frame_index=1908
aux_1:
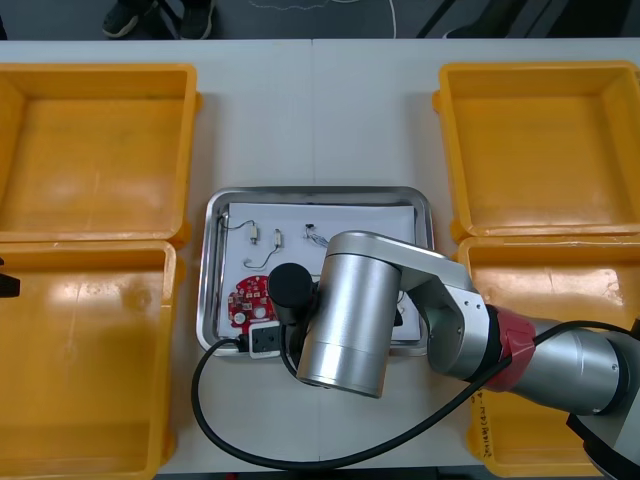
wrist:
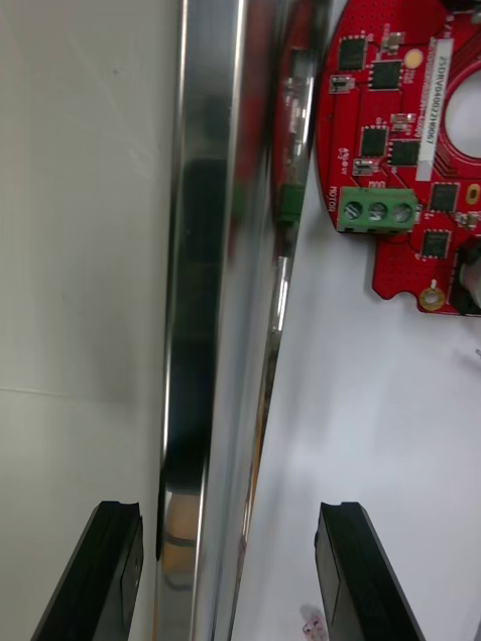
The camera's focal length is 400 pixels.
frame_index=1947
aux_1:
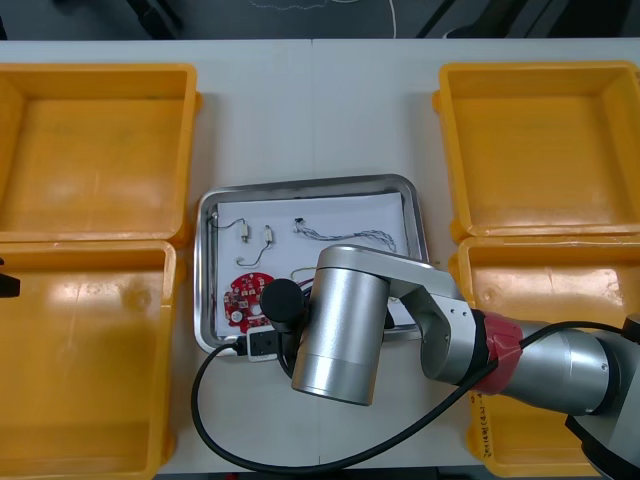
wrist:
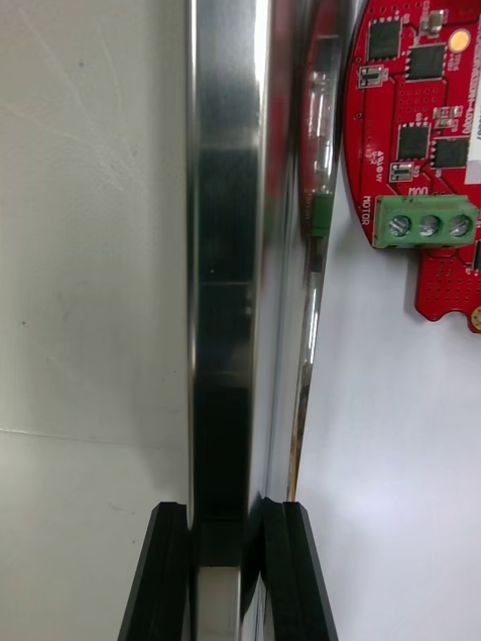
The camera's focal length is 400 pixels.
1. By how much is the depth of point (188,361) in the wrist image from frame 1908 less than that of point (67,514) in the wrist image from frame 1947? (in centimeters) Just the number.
3.3
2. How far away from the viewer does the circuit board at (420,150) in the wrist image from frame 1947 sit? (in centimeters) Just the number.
7.6
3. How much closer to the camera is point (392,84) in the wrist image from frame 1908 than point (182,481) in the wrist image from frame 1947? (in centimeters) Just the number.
2.1
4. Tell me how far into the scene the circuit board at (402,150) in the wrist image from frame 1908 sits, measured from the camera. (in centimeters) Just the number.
9.0
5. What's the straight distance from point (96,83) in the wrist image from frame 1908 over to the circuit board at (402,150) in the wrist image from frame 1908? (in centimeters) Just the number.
7.3
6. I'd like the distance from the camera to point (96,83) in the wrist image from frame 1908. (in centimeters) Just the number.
9.4
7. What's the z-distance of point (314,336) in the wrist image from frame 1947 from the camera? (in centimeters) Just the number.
9.4
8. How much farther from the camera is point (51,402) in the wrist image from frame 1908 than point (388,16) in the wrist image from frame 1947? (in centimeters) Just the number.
5.2
